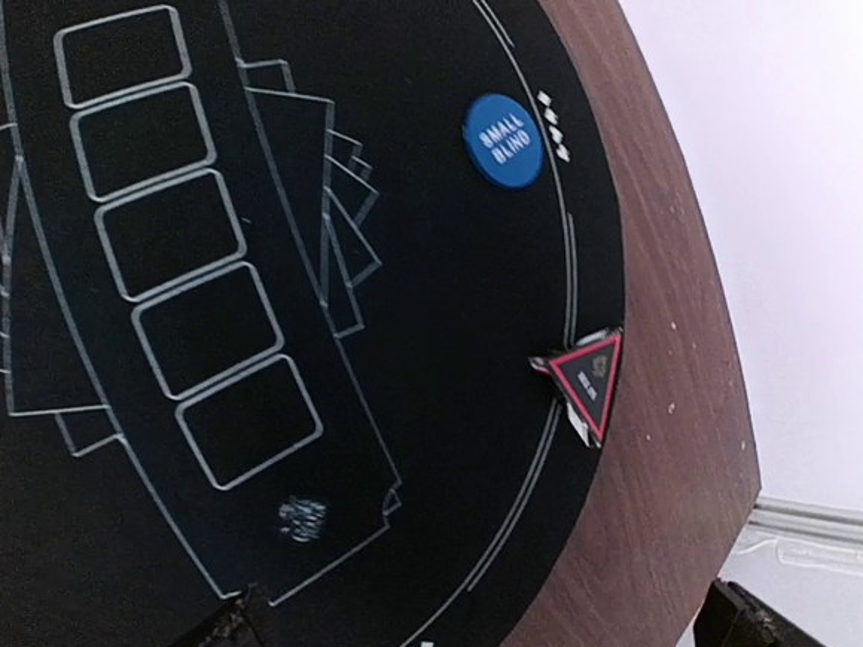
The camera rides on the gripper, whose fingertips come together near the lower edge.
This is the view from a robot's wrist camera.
Vertical direction from the gripper axis to the blue small-blind button seen at x=508, y=137 in wrist view:
up
remaining fingertip advance to the blue small-blind button seen at x=508, y=137:
19.3 cm
the blue small-blind button seen at x=508, y=137 lateral offset from the jaws:
right 1.0 cm
